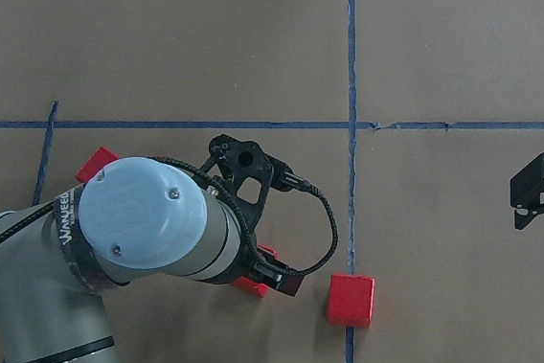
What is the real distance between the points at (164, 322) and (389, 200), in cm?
31.3
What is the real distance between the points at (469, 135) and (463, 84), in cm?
8.2
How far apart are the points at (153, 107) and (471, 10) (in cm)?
46.8
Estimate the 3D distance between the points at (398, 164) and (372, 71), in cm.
14.5
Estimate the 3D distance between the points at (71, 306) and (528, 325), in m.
0.52
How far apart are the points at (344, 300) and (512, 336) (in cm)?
20.9
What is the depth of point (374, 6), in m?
0.97
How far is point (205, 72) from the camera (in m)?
0.93
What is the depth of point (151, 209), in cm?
45.1
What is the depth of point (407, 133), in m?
0.90
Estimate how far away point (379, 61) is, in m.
0.93
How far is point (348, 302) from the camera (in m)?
0.76
